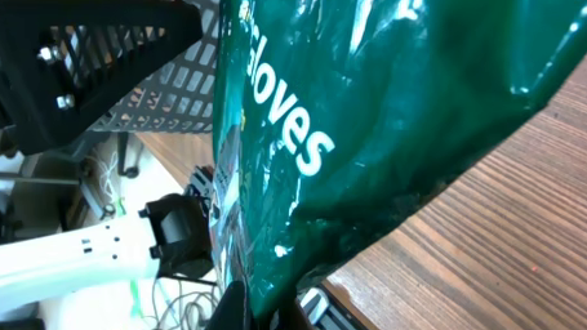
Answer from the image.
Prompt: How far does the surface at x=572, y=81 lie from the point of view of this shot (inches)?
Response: 14.6

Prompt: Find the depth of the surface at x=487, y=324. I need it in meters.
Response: 0.394

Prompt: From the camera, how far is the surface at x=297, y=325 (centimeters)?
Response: 7.2

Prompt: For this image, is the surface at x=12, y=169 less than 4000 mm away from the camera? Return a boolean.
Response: true

